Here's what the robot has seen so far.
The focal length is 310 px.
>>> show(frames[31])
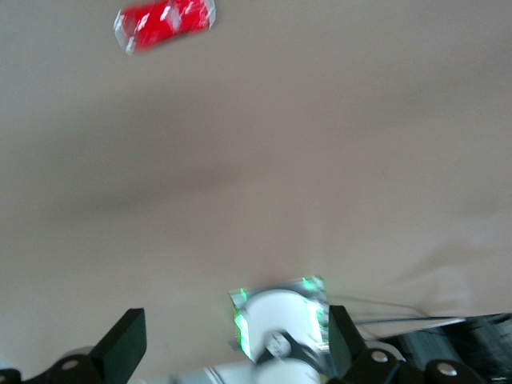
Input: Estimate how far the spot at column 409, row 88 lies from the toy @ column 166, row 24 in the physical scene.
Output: 336 mm.
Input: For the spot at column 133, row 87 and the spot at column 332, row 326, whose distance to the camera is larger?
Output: The spot at column 133, row 87.
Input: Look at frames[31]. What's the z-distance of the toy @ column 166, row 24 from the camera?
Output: 374 mm.
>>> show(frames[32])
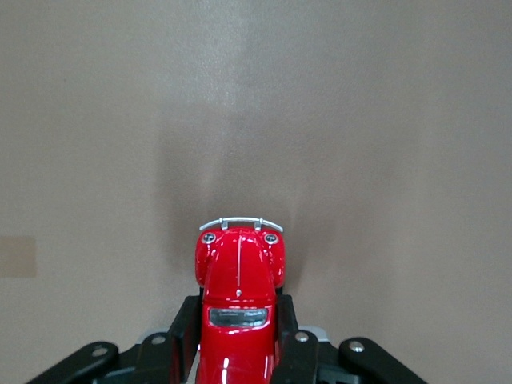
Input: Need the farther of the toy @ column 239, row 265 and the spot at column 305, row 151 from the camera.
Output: The spot at column 305, row 151.
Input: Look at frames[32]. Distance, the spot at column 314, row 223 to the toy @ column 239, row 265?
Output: 52 mm.
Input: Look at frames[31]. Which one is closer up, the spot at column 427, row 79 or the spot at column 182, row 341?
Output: The spot at column 427, row 79.
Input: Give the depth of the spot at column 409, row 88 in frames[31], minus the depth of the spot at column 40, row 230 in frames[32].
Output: 272 mm.
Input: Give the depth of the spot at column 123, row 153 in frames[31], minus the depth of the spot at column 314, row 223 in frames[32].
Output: 297 mm.
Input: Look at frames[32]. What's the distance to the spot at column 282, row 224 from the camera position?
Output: 167 mm.
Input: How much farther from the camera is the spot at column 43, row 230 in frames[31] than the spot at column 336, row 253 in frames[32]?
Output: 360 mm.
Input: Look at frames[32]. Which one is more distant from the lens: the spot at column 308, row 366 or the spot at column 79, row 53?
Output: The spot at column 79, row 53.
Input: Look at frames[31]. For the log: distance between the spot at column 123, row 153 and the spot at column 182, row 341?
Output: 494 mm.
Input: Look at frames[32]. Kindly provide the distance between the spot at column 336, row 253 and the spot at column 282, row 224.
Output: 33 mm.
